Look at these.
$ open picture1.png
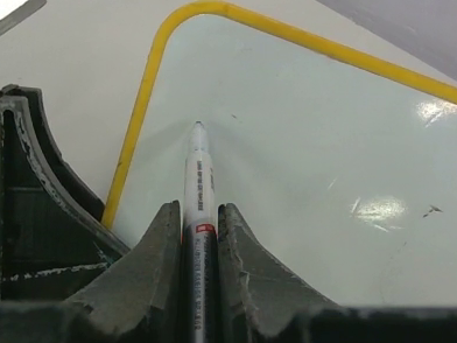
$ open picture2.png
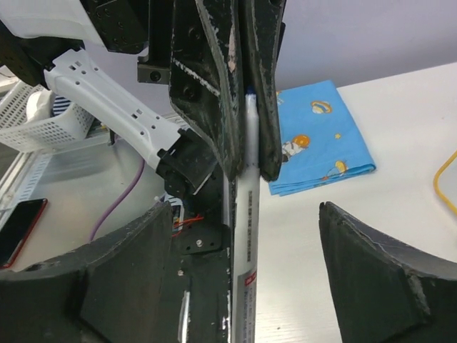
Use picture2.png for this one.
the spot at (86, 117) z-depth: 817 mm
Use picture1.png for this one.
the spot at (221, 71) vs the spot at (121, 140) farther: the spot at (121, 140)
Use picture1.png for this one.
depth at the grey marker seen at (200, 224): 137 mm
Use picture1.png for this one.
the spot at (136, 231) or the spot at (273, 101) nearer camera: the spot at (273, 101)
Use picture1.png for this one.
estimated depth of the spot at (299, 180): 226 mm
